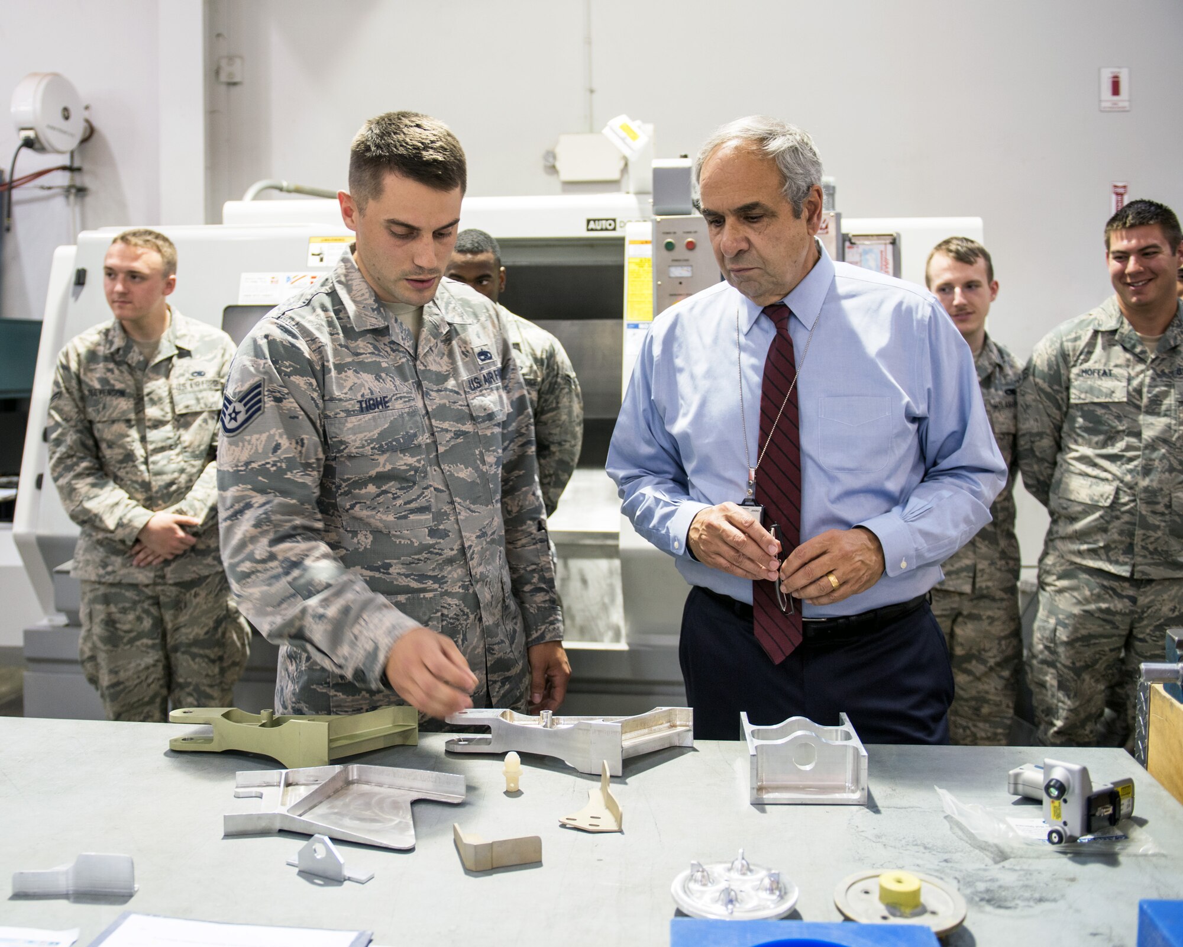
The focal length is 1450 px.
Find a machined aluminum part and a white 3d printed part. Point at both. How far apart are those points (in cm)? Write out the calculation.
Machined aluminum part: at (577, 735), depth: about 185.1 cm
White 3d printed part: at (733, 891), depth: about 154.4 cm
Difference across the image: about 20.2 cm
Depth difference = 185.1 - 154.4 = 30.7 cm
Distance = sqrt(difference across the image^2 + depth difference^2) = sqrt(20.2^2 + 30.7^2) = 36.7 cm
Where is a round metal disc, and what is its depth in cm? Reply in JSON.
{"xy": [878, 912], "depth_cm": 150.8}
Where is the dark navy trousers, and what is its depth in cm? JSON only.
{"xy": [817, 673], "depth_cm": 207.9}
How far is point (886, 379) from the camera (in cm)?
211.7
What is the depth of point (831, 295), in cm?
219.8
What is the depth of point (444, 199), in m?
2.005
